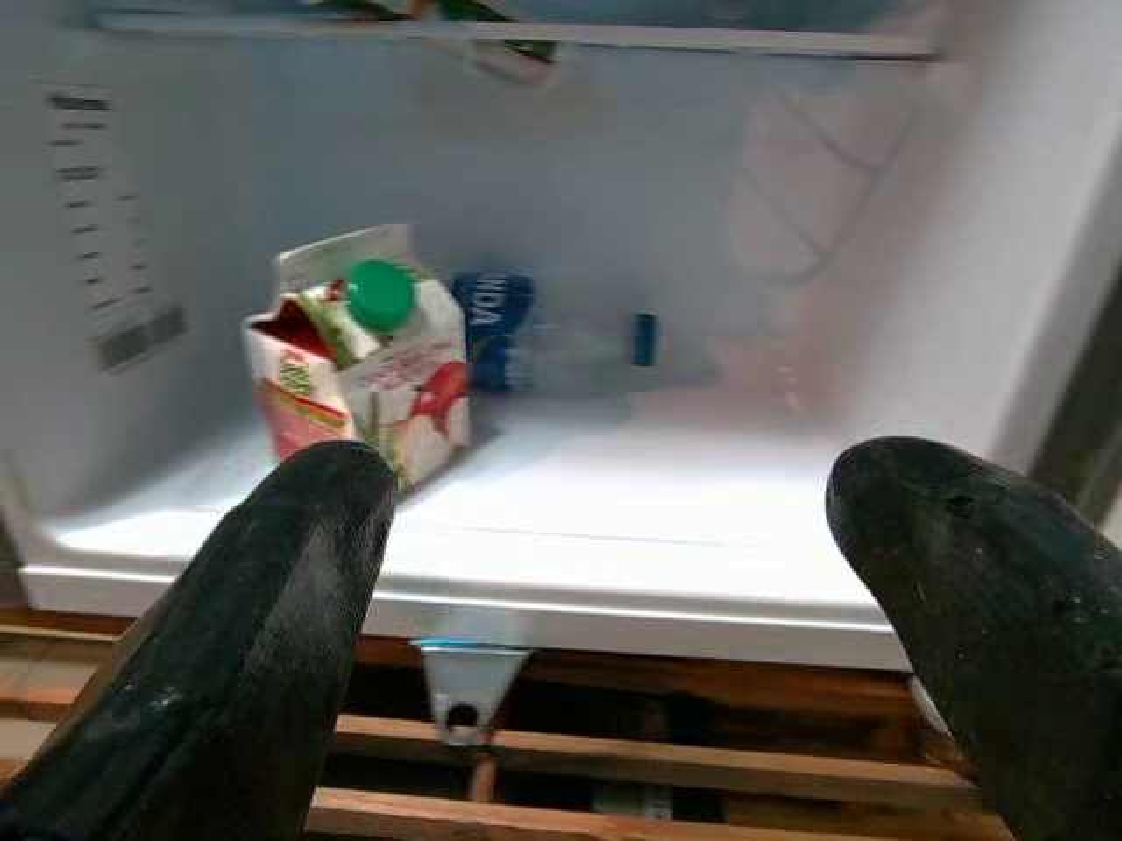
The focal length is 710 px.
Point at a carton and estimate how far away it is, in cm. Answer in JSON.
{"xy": [362, 372], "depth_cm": 28.2}
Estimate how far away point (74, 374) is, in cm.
29.5
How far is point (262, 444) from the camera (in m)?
0.35
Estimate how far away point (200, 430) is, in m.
0.35
